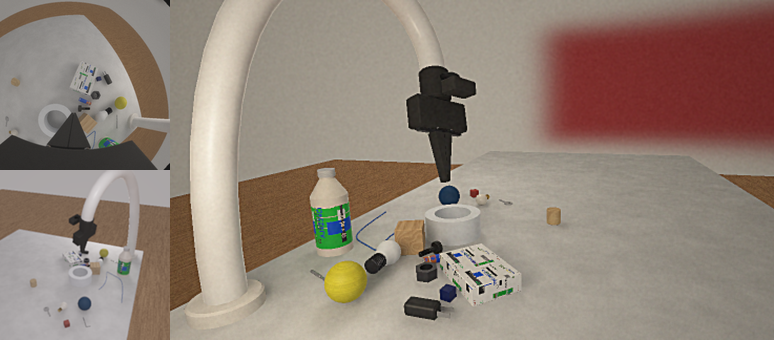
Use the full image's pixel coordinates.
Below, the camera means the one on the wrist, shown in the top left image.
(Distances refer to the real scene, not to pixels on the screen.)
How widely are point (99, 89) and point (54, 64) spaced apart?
221mm

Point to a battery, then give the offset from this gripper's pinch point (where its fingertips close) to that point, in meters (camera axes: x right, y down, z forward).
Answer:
(84,101), offset (0.022, -0.003, 0.128)

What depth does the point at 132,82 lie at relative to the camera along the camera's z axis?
56.31 inches

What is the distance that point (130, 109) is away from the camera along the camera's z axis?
0.340 meters

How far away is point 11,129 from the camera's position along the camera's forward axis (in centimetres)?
16.4

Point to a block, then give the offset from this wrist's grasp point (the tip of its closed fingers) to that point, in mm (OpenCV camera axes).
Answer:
(86,122), offset (31, 57, 76)

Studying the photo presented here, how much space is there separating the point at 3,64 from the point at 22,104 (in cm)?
26.1

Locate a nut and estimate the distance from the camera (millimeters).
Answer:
(97, 93), 301 millimeters

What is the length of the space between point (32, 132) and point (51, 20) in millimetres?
689

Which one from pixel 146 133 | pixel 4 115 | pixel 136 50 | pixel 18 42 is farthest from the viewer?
pixel 136 50

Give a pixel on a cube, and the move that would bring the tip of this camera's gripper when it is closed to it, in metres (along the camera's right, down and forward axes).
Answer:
(98,79), offset (0.080, -0.089, 0.165)

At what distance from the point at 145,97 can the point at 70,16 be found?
214.9 cm

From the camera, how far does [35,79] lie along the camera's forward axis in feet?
0.826

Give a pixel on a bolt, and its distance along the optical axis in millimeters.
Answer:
(81, 108), 253 millimeters

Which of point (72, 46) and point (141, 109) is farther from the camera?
point (141, 109)

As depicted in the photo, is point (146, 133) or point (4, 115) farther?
point (146, 133)

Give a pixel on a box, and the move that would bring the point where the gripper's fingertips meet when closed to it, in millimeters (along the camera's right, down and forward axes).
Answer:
[84,79], offset (20, -87, 134)

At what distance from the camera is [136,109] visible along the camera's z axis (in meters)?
0.355

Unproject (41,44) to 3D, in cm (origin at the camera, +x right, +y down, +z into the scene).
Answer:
(-21.8, -21.2, 29.6)

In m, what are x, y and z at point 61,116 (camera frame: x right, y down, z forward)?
(-0.085, 0.115, 0.249)

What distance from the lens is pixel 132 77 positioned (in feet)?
4.834

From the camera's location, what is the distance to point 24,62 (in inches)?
9.91

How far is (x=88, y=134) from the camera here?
257 millimetres
